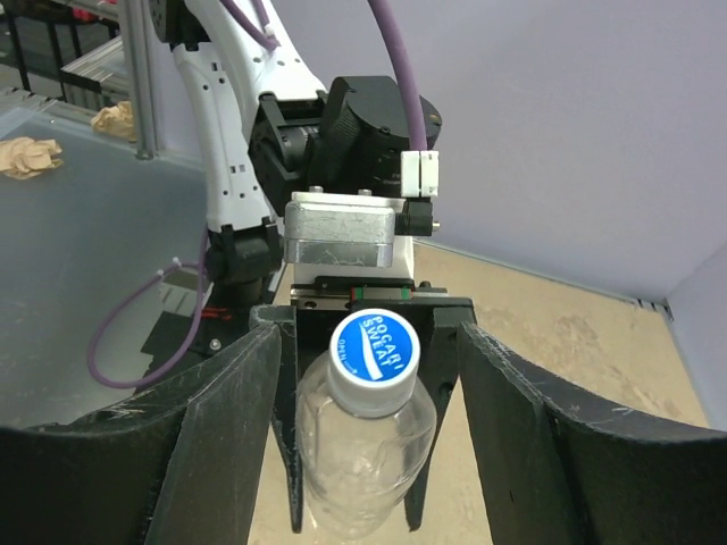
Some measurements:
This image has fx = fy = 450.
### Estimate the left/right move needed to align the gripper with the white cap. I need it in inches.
Right 0.1 inches.

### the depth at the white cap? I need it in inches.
5.6 inches.

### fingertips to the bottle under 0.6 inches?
Nope.

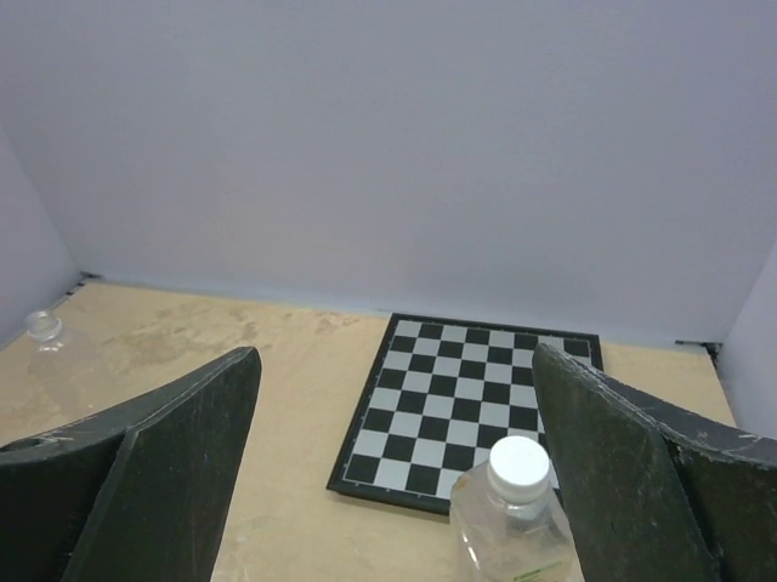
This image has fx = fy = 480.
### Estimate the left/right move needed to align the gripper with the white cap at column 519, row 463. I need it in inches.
Right 3.1 inches.

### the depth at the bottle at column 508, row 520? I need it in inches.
12.4 inches.

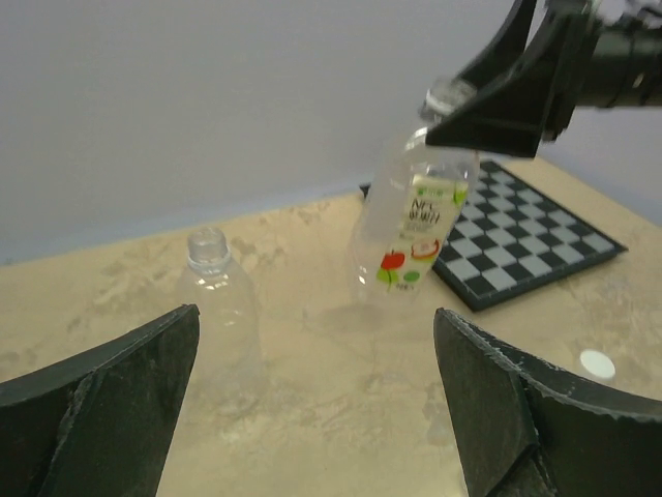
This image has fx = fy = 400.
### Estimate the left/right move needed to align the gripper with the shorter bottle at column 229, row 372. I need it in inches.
Left 3.6 inches.

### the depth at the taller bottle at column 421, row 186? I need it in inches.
13.2 inches.

